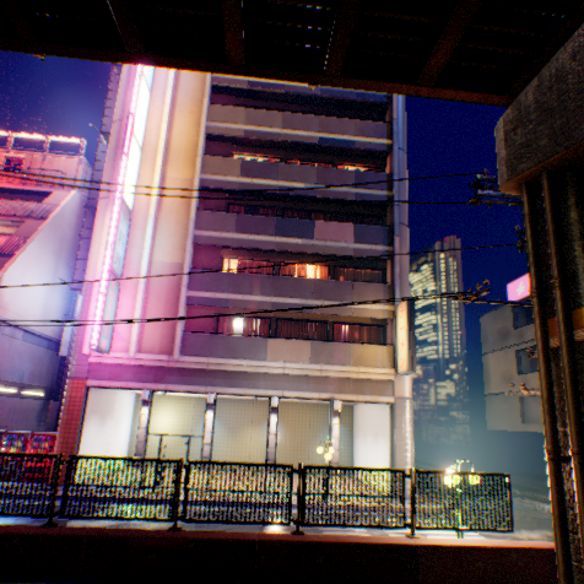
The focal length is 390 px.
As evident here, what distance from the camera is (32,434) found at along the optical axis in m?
16.8

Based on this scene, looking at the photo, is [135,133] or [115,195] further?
[135,133]

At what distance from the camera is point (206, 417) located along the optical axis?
56.4 feet

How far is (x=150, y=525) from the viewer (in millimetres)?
11409

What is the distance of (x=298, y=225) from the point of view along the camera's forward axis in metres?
20.4

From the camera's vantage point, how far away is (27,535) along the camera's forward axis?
21.1 feet

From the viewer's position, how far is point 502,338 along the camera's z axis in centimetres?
2704

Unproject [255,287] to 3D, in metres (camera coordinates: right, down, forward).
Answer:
(-1.75, -0.14, 19.11)

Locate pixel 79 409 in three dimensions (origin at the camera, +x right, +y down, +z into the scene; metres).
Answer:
(-9.34, 5.17, 16.76)

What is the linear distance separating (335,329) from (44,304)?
53.8 feet

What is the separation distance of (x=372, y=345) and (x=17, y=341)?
703 inches

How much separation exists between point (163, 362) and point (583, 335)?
51.6 ft

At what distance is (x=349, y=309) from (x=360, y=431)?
864 cm

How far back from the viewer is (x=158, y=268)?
62.8 ft

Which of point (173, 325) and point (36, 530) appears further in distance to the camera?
point (173, 325)

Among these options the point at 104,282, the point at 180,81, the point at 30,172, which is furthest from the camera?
the point at 30,172

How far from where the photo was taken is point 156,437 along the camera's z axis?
23497 mm

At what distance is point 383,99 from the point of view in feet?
76.4

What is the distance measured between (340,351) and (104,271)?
1182cm

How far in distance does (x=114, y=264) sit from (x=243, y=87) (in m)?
12.3

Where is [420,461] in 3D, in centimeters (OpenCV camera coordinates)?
(1214, 1613, 3584)

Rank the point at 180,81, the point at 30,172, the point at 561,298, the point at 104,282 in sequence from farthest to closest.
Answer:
1. the point at 30,172
2. the point at 180,81
3. the point at 104,282
4. the point at 561,298

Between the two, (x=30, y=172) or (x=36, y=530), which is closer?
(x=36, y=530)
